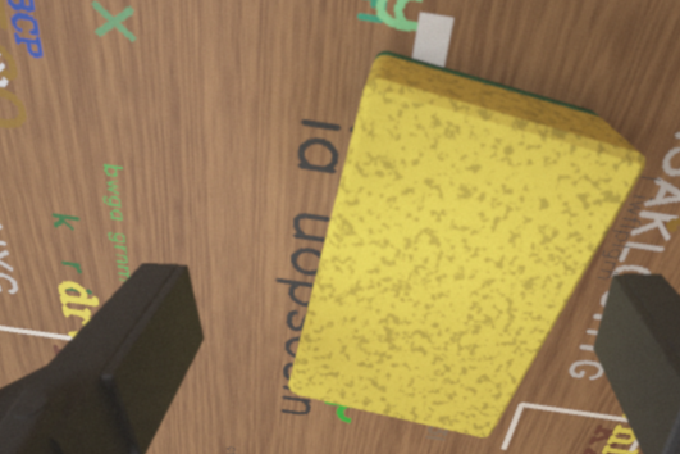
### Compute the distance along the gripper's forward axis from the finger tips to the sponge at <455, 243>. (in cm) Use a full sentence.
In the gripper's forward direction, the gap from the tips to the sponge at <455, 243> measures 1.2 centimeters.

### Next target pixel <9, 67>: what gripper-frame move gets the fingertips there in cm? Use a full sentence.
The end effector reaches pixel <9, 67> with its fingertips after moving 11.9 centimeters to the left, 4.6 centimeters up and 5.1 centimeters forward.

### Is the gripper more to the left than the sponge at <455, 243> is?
Yes.

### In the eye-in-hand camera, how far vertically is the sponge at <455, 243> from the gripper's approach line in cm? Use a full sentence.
In the wrist view, the vertical jog that puts the tool tip in line with the sponge at <455, 243> is 1.1 centimeters up.

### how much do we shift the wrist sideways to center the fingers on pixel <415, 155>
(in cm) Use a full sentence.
The lateral move that lines the hand up with pixel <415, 155> is 0.4 centimeters to the right.

